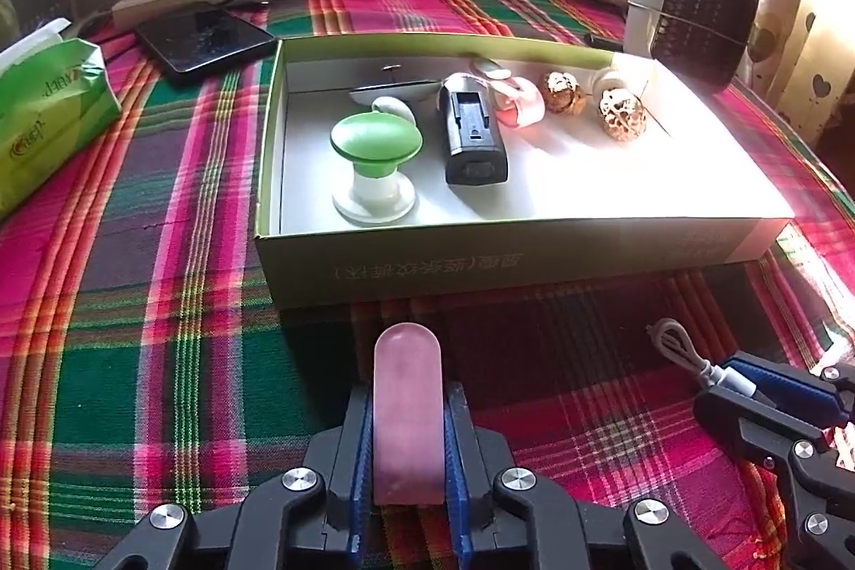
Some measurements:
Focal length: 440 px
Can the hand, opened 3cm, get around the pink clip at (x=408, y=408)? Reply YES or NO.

YES

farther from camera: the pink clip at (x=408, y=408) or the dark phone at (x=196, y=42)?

the dark phone

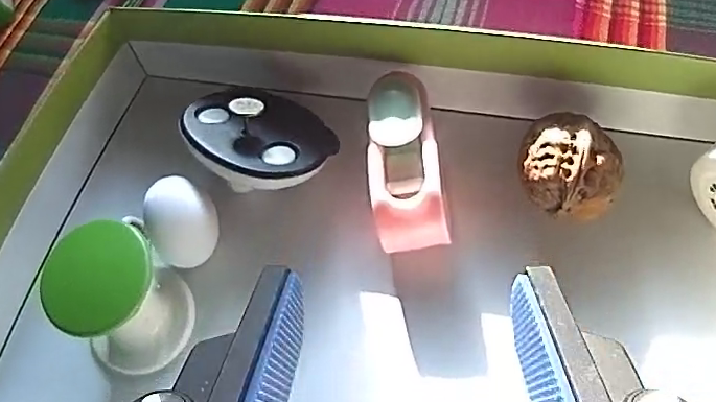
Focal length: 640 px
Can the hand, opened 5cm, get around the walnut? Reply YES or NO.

YES

